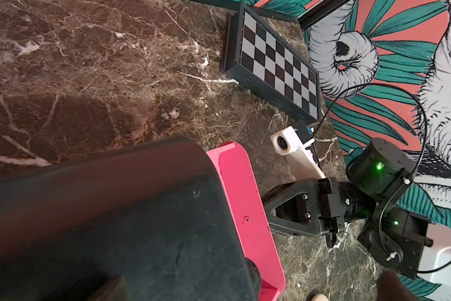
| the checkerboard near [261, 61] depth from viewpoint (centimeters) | 46.5 |
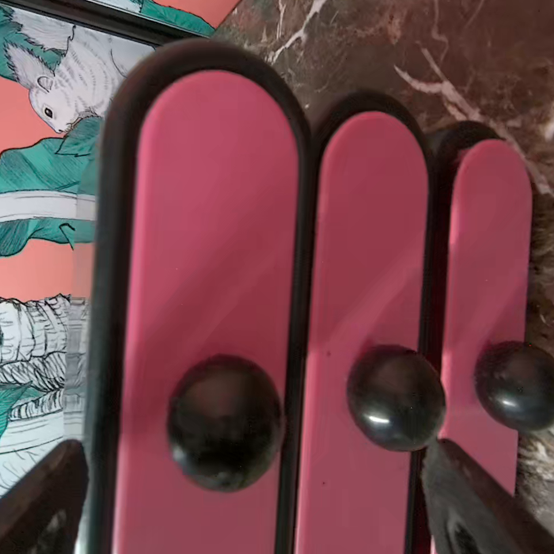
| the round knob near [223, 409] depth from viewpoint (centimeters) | 9.7 |
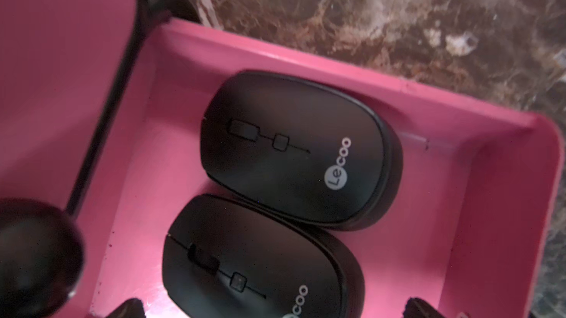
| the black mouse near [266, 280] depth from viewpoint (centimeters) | 10.7 |
